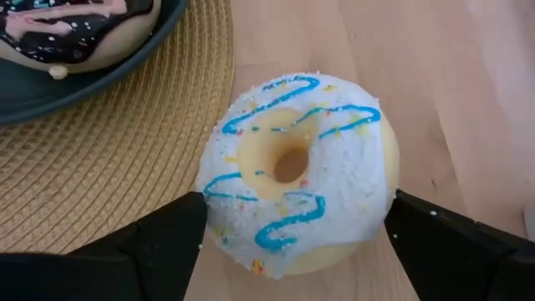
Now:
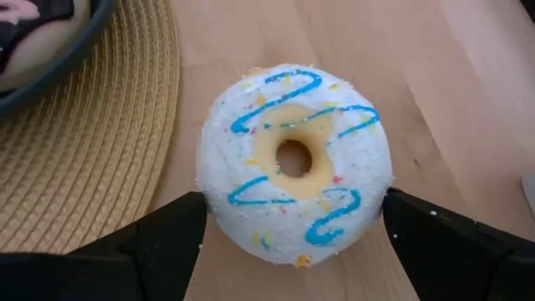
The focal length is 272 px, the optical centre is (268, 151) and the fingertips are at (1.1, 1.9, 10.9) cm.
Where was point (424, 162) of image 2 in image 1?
[440, 183]
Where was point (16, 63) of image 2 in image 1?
[102, 50]
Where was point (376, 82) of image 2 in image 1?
[407, 105]
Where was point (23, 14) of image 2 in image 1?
[114, 9]
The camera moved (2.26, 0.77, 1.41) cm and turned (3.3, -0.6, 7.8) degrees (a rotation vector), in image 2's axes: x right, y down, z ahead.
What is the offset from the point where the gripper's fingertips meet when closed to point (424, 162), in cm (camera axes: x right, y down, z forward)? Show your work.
In image 1: (440, 183)
Lens distortion: small
With the camera's turn undone = (440, 183) rotated by (-3.3, 0.6, -7.8) degrees = (449, 175)
Parallax in x = 449 − 424 = 25 px
Pixels from centre = 449 − 268 = 181 px
Depth = (focal length × move right − pixels from centre × move ahead) ÷ parallax = (272 × 2.26 − 181 × 1.41) ÷ 25 = (614.72 − 255.21) ÷ 25 = 359.51 ÷ 25 = 14.4 cm
Right of the camera = (x − centre x) × depth ÷ focal length = (424 − 268) × 14.4 ÷ 272 = 8.3 cm
Down from the camera = (y − centre y) × depth ÷ focal length = (162 − 151) × 14.4 ÷ 272 = 0.6 cm
From the fingertips = (right, down, depth) − fingertips = (8.3, 0.6, 14.4) − (1.1, 1.9, 10.9) = (7.2, -1.3, 3.5) cm
Is that point where the fingertips would close? no
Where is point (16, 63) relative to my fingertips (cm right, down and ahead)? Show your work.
In image 1: (102, 50)
Lens distortion: small
With the camera's turn undone = (102, 50) rotated by (-3.3, 0.6, -7.8) degrees = (98, 91)
Parallax in x = 98 − 16 = 82 px
Pixels from centre = 98 − 268 = -170 px
Depth = (focal length × move right − pixels from centre × move ahead) ÷ parallax = (272 × 2.26 − (-170) × 1.41) ÷ 82 = (614.72 − (-239.7)) ÷ 82 = 854.42 ÷ 82 = 10.4 cm
Right of the camera ≈ -9.8 cm
Down from the camera ≈ -3.4 cm
From the fingertips = (right, down, depth) − fingertips = (-9.8, -3.4, 10.4) − (1.1, 1.9, 10.9) = (-10.9, -5.3, -0.5) cm
Is that point where the fingertips would close? no
